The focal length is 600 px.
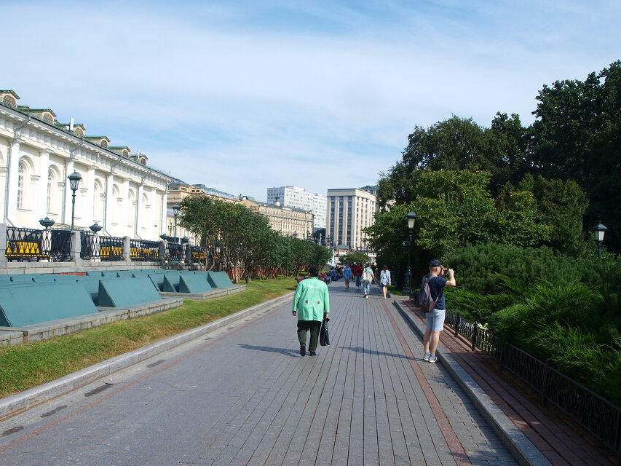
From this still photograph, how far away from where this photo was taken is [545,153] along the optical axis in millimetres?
44464

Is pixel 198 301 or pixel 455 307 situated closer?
pixel 455 307

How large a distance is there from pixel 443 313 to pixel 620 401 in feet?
16.6

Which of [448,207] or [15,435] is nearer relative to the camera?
[15,435]

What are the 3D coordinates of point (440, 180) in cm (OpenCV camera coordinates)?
(709, -287, 3284)

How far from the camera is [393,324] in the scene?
57.1ft

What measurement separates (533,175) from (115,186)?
3420 centimetres

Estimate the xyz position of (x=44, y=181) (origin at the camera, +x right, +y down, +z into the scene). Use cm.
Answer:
(-1806, -346, 4120)

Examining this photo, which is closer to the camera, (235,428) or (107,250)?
(235,428)

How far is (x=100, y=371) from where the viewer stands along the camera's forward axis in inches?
317

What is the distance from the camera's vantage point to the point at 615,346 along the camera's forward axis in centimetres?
605

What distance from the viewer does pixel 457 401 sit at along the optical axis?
745 centimetres

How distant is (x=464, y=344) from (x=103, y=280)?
810cm

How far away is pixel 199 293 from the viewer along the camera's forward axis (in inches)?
775

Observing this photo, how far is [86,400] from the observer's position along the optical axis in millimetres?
6796

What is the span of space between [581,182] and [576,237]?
15780mm

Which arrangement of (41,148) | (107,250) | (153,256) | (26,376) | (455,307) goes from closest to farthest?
(26,376)
(455,307)
(107,250)
(153,256)
(41,148)

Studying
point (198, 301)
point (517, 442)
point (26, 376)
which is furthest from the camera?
point (198, 301)

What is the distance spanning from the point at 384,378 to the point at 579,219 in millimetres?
26529

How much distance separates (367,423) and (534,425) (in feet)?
5.51

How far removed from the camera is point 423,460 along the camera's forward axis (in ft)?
16.7

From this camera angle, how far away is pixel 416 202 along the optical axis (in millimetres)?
32909

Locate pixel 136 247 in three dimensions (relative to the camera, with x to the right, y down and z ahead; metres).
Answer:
(-8.61, 0.75, 29.88)
